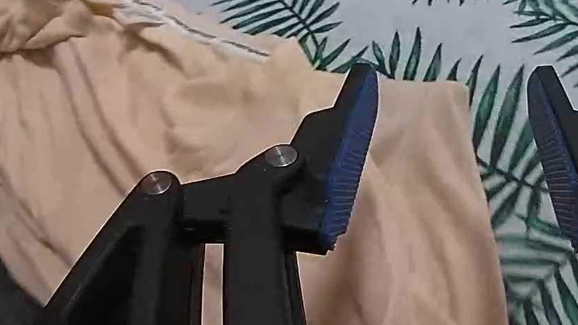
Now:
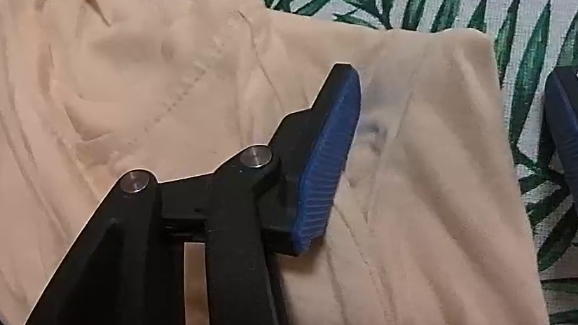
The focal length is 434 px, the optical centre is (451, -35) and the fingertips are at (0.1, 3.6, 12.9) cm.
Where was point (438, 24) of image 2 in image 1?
[427, 80]
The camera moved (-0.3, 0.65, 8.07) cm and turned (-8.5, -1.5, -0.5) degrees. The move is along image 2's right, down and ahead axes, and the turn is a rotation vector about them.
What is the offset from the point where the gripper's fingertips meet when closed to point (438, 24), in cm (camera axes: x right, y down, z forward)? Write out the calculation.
Match in image 1: (427, 80)
Lens distortion: too large to triangulate
Depth by eye ~ 14.2 cm
Right of the camera = (x - centre x) * depth / focal length = (438 - 451) * 14.2 / 434 = -0.4 cm
Down from the camera = (y - centre y) * depth / focal length = (24 - (-35)) * 14.2 / 434 = 1.9 cm
From the fingertips = (right, down, depth) - fingertips = (-0.4, 1.9, 14.2) - (0.1, 3.6, 12.9) = (-0.5, -1.7, 1.3) cm
Between the fingers? no
